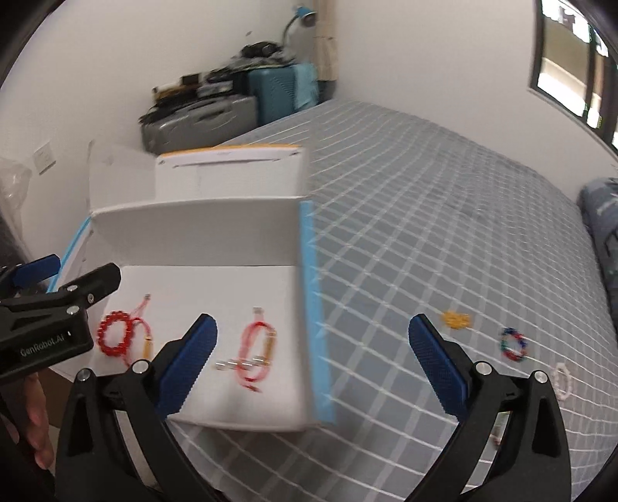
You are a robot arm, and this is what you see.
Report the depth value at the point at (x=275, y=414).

I'd say 210 mm.

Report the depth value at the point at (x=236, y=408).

I'd say 209 mm.

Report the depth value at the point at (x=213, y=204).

I'd say 263 mm.

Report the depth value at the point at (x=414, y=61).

I'd say 768 mm.

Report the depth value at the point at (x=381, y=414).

I'd say 212 mm.

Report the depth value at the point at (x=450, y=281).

I'd say 355 mm.

